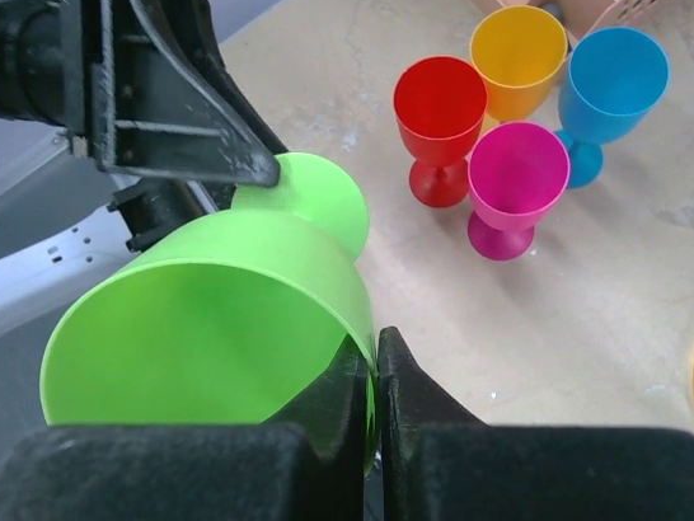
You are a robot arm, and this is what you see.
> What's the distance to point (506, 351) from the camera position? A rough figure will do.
530 mm
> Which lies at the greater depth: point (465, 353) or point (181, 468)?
point (465, 353)
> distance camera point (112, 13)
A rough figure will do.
231 mm
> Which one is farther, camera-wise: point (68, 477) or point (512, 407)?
point (512, 407)
